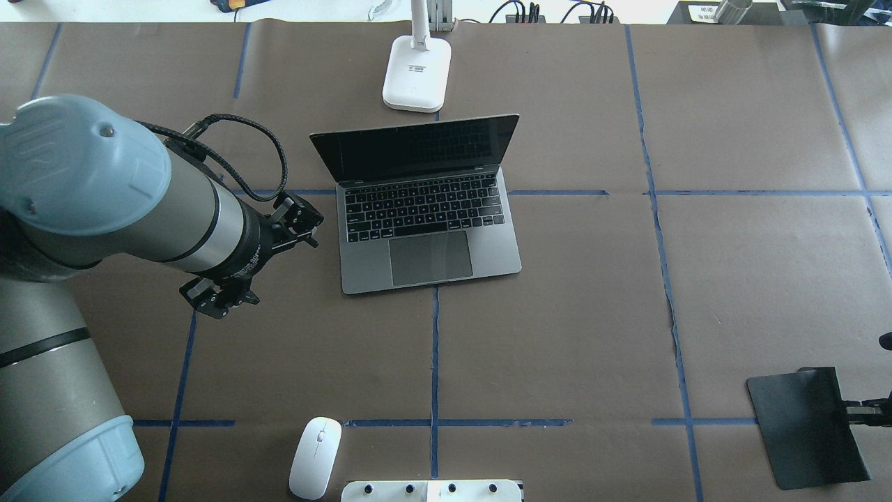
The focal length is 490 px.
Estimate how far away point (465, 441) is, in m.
0.744
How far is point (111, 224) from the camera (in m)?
0.278
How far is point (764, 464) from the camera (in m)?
0.740
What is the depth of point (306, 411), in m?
0.761
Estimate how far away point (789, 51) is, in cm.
102.3
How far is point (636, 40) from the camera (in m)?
1.027
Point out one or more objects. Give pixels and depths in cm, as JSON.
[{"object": "grey laptop", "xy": [380, 176], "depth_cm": 89.5}, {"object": "white desk lamp", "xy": [416, 77], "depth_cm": 96.6}, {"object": "metal cup", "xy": [732, 12], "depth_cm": 107.5}]
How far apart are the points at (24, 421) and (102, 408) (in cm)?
3.9
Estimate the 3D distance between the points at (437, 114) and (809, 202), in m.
0.710
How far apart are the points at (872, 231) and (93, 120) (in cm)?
113.6
